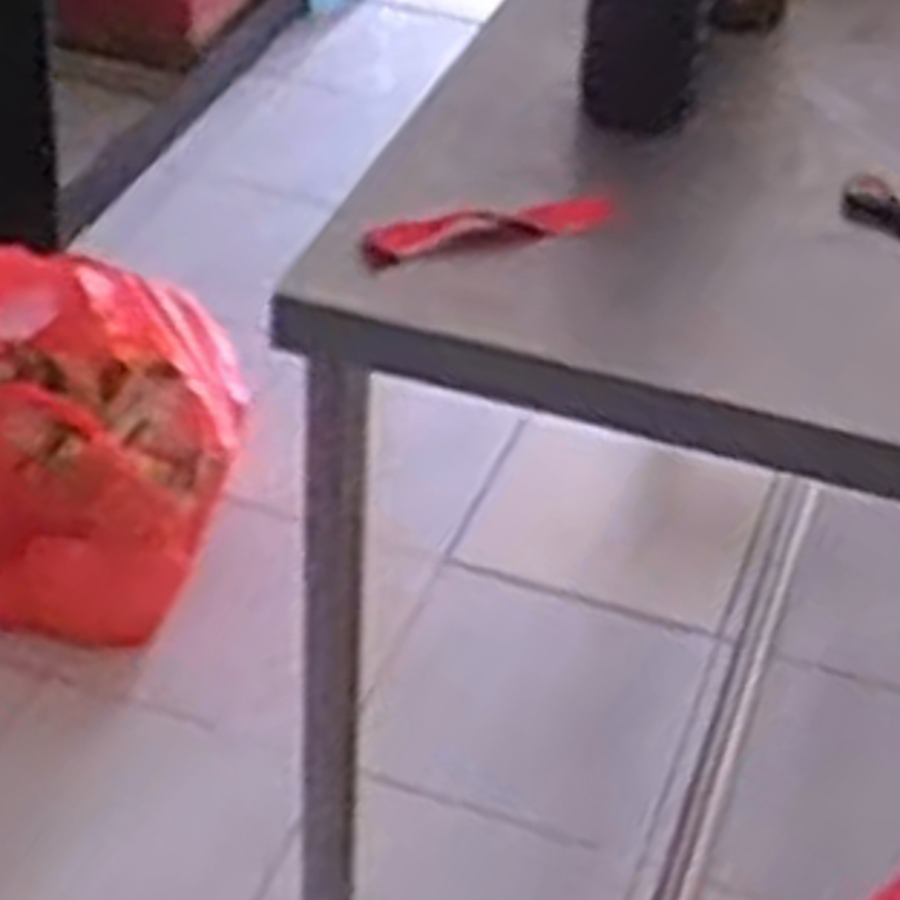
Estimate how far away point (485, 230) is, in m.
1.127
